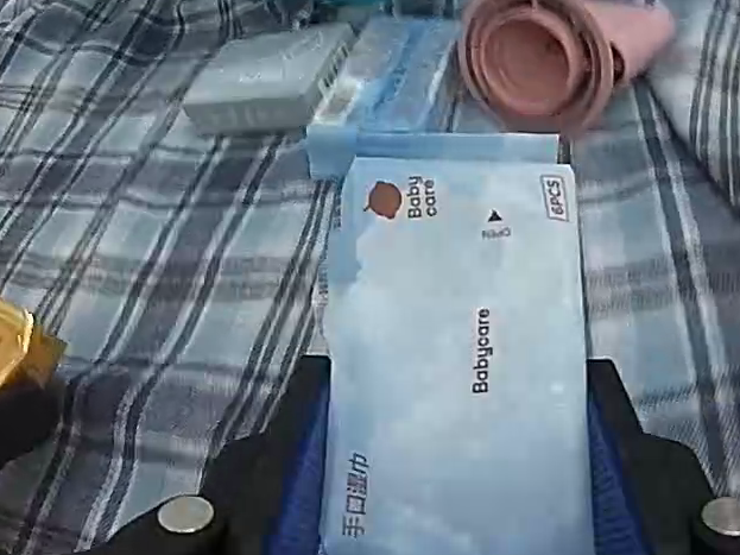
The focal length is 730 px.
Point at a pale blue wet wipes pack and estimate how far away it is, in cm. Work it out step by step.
Position in the image: (454, 265)
Endpoints: (331, 390), (584, 394)
Size in the image = sqrt((584 - 331)^2 + (394 - 390)^2) = 253 px
Real size ≈ 3.9 cm
Depth = focal length * real size / size in the image = 730 * 3.9 / 253 = 11.3 cm
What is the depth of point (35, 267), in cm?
26.0
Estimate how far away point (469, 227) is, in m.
0.124
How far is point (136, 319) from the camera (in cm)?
23.0
